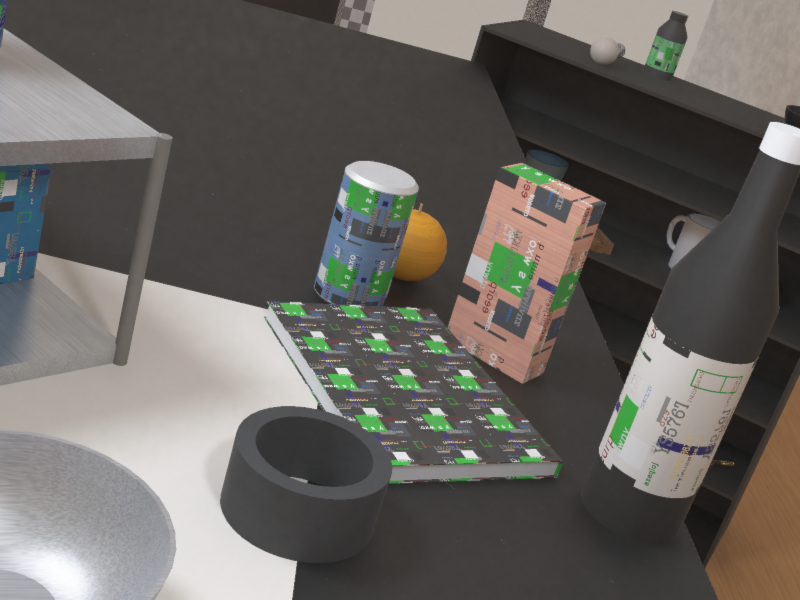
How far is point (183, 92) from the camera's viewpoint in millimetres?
1486

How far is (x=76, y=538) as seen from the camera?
0.65m

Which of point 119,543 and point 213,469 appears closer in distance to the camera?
point 119,543

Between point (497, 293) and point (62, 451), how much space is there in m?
0.45

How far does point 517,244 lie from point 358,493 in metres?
0.34

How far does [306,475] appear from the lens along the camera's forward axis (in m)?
0.80

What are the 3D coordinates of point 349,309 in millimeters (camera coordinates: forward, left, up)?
(1016, 43, -8)

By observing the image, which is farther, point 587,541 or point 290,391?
point 290,391

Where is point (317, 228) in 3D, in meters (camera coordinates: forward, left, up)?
(1.204, 0.084, 0.073)

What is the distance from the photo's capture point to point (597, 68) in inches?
79.84

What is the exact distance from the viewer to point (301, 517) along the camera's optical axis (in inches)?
27.73

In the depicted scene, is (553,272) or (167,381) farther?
(553,272)

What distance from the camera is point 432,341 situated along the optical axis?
1.00m

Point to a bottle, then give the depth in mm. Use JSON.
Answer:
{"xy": [695, 358], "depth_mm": 785}

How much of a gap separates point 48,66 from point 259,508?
14.67 inches

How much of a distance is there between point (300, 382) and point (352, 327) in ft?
0.30

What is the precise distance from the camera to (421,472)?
0.83 meters

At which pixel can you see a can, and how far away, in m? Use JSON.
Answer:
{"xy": [365, 234], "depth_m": 1.014}

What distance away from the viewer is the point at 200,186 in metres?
1.22
